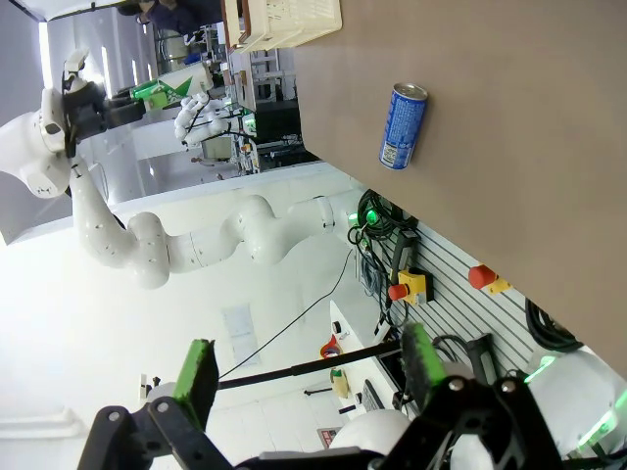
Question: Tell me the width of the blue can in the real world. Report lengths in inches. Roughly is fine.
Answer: 2

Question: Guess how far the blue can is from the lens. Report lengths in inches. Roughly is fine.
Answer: 19

